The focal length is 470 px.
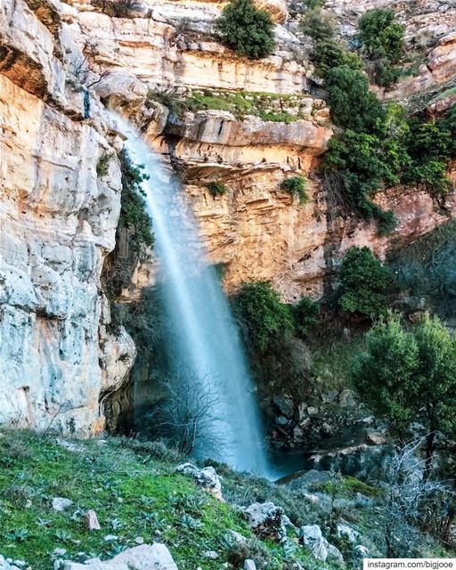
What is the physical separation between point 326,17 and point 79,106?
23042mm

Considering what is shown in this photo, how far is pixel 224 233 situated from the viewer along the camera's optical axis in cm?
2206

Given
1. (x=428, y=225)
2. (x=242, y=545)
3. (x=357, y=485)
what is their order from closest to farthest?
1. (x=242, y=545)
2. (x=357, y=485)
3. (x=428, y=225)

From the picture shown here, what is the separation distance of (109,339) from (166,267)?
5628 mm

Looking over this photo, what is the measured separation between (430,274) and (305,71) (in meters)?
12.7

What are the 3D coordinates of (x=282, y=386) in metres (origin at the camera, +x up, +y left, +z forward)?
(-4.82, -2.59, 22.05)

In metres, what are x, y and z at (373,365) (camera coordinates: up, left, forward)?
(-2.36, -4.27, 13.67)

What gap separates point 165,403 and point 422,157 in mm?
18873

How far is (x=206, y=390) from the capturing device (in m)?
17.6

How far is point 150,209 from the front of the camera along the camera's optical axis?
18875 mm

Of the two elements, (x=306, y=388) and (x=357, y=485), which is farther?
(x=306, y=388)

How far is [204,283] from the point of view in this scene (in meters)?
21.3

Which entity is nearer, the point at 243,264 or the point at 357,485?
the point at 357,485

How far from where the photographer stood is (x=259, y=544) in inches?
219

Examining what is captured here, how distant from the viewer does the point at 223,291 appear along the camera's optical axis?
73.9ft

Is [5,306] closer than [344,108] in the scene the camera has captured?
Yes

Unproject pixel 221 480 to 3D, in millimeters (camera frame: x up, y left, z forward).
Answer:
(-4047, 138, 9648)

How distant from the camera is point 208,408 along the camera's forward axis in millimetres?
16000

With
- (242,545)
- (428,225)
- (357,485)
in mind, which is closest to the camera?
(242,545)

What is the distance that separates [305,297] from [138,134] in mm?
11502

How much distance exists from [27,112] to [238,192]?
41.1 ft

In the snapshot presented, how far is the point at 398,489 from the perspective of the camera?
26.6ft

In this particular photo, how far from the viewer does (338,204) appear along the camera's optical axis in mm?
24750
